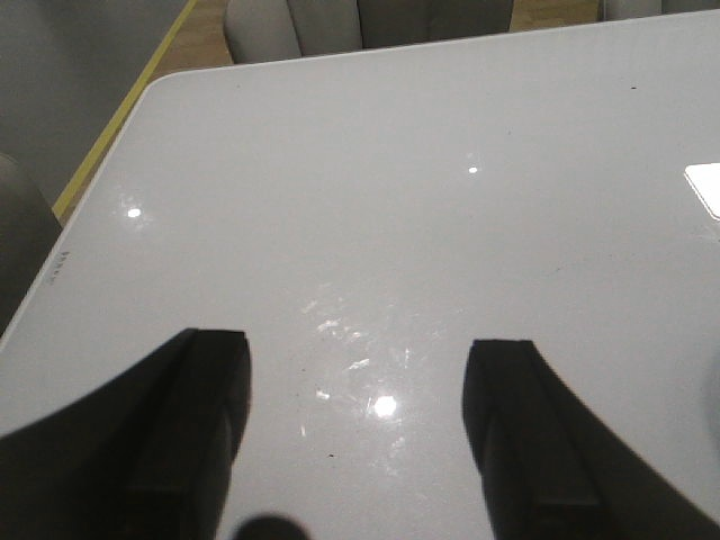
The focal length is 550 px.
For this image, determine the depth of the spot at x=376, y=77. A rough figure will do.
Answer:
Depth: 74 cm.
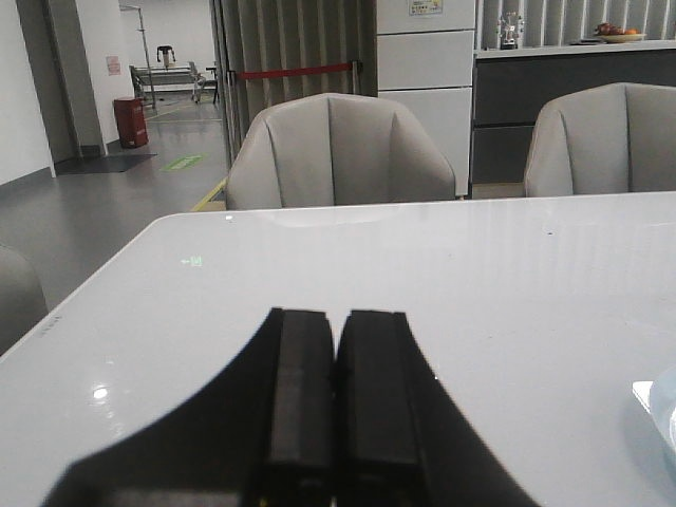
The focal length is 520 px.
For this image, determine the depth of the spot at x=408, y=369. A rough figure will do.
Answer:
Depth: 9 cm.
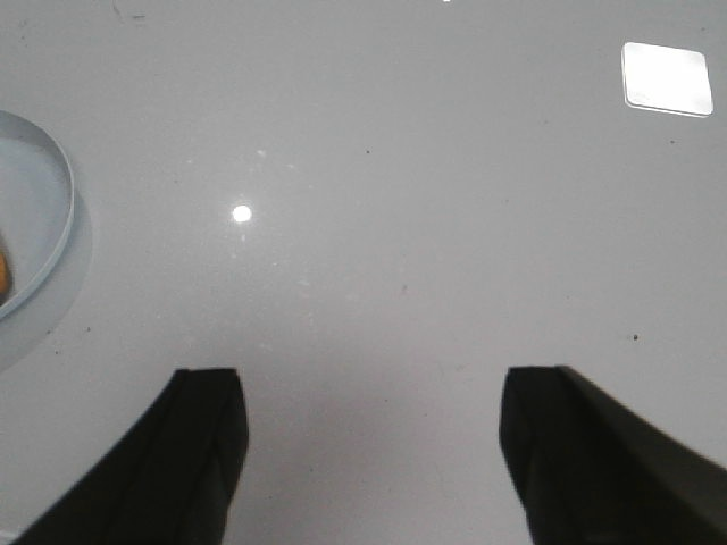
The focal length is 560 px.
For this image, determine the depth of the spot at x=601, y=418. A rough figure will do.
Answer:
Depth: 9 cm.
